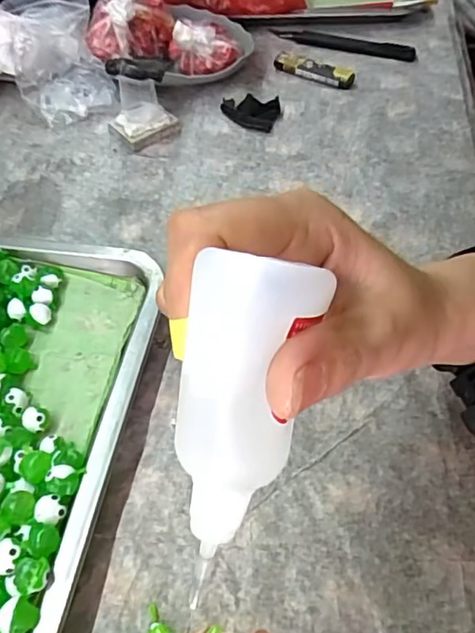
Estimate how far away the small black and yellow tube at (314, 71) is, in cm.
53.1
